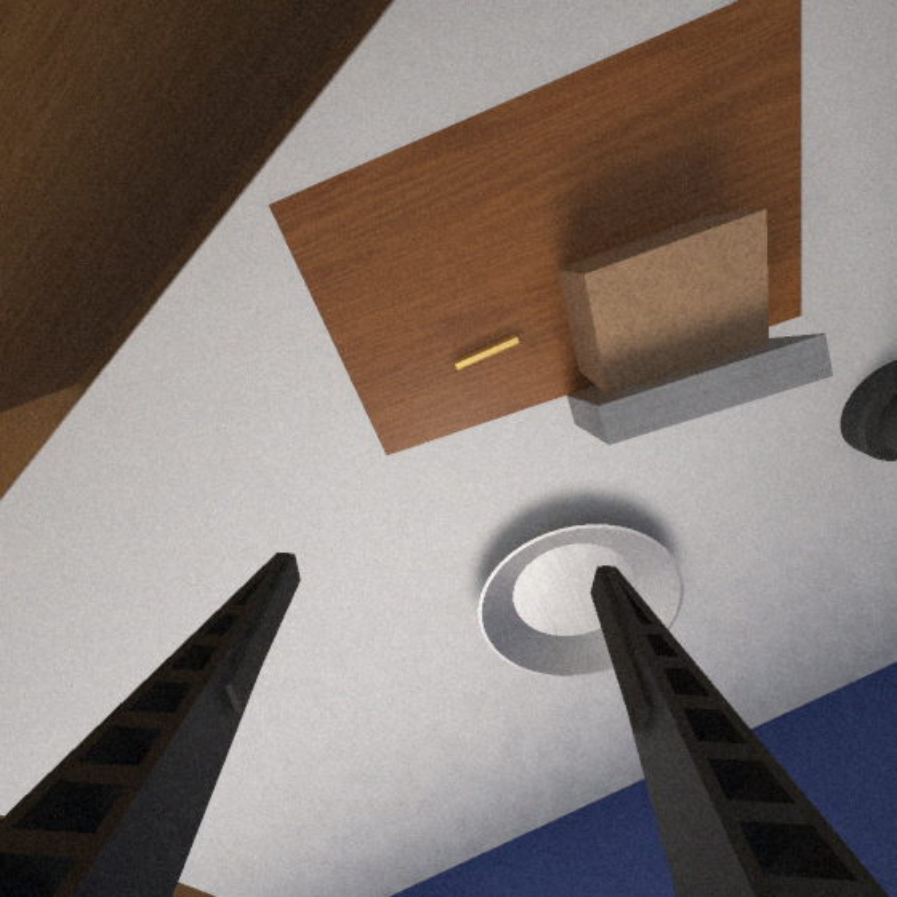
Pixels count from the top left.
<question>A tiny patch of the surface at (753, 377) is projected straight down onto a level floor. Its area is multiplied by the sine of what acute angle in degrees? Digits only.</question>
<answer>75</answer>
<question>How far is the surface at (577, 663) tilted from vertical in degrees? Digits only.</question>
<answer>57</answer>
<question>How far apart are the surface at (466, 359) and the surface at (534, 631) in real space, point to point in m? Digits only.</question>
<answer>0.318</answer>
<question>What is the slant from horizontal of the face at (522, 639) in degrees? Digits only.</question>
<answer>32</answer>
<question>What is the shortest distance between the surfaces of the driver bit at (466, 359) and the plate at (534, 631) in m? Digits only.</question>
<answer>0.170</answer>
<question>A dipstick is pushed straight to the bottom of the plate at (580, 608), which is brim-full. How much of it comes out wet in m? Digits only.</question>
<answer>0.023</answer>
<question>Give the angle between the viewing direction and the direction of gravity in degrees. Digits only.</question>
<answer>25</answer>
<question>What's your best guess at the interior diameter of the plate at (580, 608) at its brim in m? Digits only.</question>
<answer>0.201</answer>
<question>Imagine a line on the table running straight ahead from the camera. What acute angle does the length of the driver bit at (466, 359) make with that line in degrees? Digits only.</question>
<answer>69</answer>
